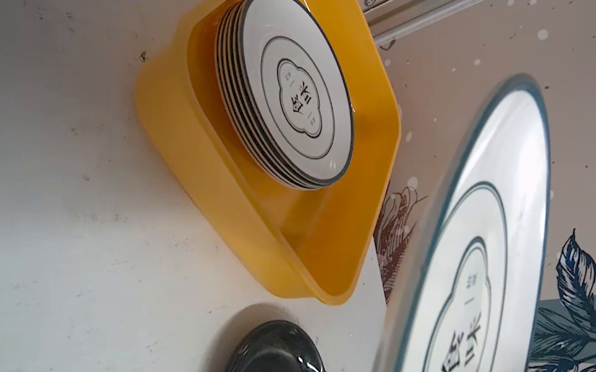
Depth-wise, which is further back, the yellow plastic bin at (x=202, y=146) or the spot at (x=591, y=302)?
spot at (x=591, y=302)
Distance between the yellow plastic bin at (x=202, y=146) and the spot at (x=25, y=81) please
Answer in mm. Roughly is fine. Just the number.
101
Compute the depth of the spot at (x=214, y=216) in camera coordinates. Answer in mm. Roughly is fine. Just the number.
340
